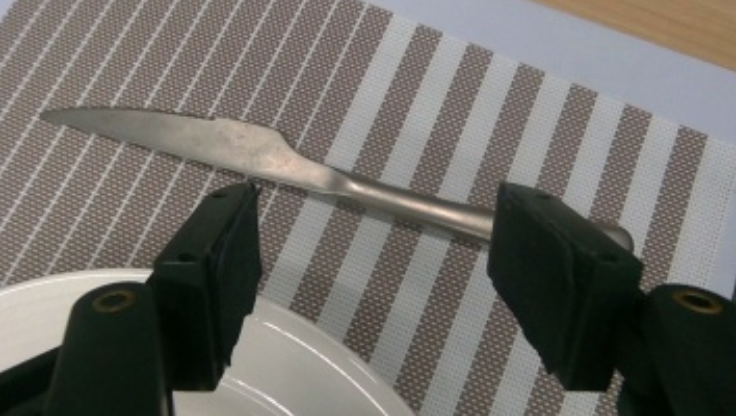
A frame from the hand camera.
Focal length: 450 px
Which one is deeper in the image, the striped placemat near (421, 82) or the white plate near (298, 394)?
the striped placemat
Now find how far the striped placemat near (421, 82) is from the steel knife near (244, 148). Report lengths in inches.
3.0 inches
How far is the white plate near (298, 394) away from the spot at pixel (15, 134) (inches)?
About 5.9 inches apart.
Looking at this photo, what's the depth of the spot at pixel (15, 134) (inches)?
6.7 inches.
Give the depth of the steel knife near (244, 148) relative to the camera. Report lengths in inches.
6.7 inches from the camera.
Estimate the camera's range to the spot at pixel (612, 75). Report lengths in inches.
Its depth is about 7.5 inches.
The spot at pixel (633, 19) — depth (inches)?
8.8 inches, roughly.
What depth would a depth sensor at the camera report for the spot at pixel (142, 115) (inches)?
Looks like 6.8 inches.
